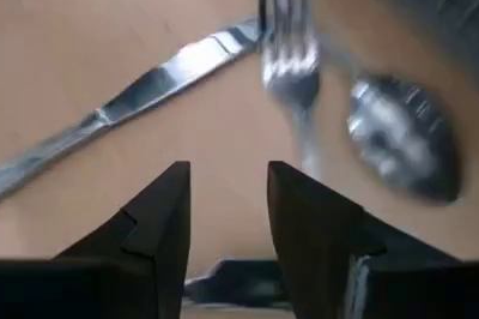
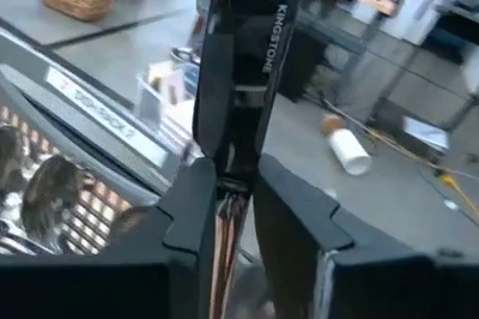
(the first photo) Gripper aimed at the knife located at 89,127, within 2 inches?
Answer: No.
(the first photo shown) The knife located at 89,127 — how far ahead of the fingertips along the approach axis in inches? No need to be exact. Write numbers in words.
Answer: Three inches.
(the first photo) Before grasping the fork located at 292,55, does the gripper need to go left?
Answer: No.
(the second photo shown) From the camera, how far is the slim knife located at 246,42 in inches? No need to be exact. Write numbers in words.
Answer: Four inches.
